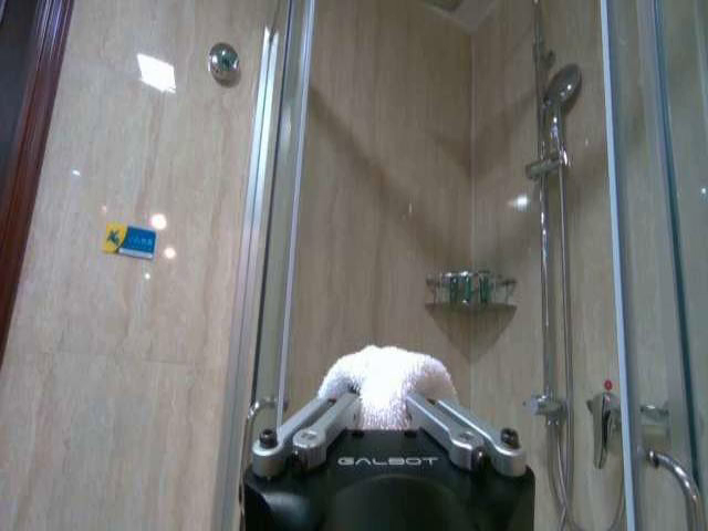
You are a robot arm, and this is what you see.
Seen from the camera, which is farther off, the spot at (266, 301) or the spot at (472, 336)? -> It would be the spot at (472, 336).
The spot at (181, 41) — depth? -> That's 43.3in.
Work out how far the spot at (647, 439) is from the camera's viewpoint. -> Maybe 18.0in.
